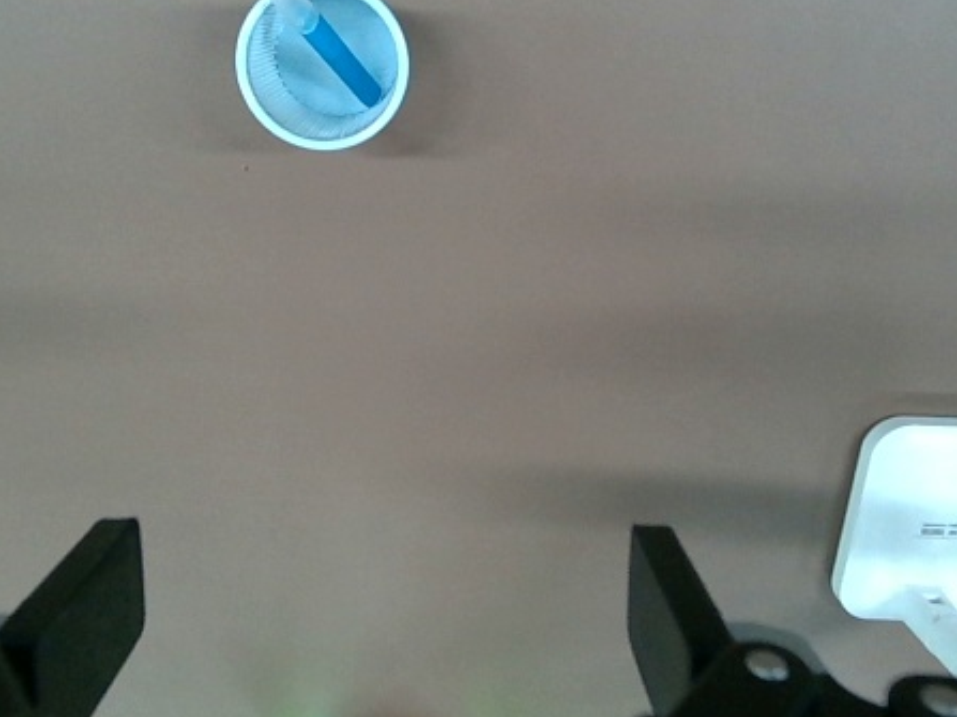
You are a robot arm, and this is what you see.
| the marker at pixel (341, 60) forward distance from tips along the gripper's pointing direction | 331 millimetres |
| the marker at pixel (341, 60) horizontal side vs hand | Left |
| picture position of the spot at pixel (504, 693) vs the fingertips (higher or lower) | Lower |
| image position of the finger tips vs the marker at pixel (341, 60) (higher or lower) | Lower |
